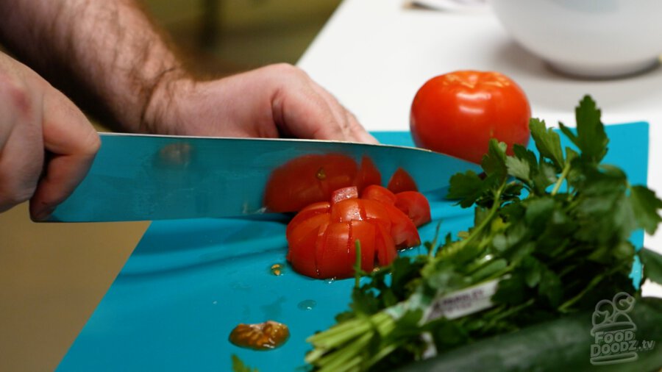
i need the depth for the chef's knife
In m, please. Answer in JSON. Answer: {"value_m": 0.598}
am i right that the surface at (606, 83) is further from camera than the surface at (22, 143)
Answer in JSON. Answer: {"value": true}
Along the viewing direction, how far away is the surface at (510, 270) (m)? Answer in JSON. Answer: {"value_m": 0.453}
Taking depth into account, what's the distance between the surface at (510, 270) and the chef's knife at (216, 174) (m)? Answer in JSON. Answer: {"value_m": 0.196}
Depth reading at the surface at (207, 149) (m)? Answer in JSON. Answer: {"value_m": 0.588}
